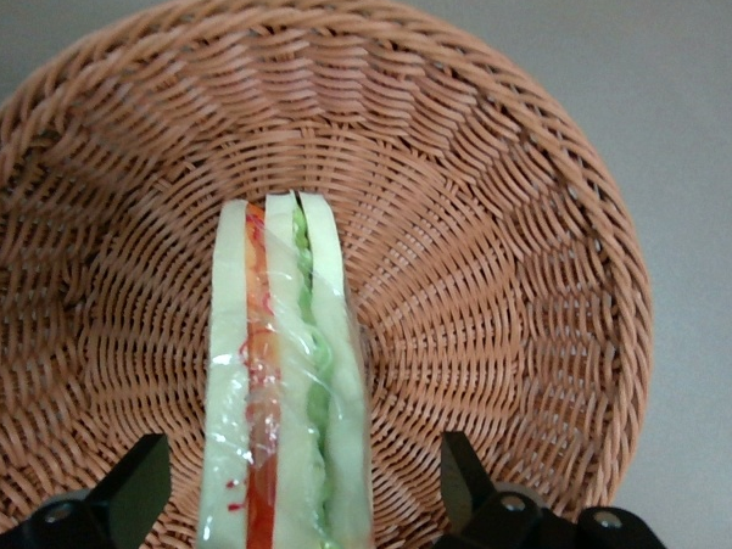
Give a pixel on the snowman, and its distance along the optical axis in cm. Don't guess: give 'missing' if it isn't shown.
missing

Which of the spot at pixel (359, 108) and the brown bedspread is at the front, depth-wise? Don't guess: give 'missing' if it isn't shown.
missing

Along the optical axis, what's the offset from the spot at pixel (440, 85) to the spot at pixel (485, 211)? Roughly is fine.
Roughly 4 centimeters.

Give the pixel coordinates of the reddish-brown wicker basket. Don't guess: give 'missing' if it isn't shown.
(497, 228)

Point to the sandwich. Don't guess: give 'missing' if it isn't shown.
(284, 387)

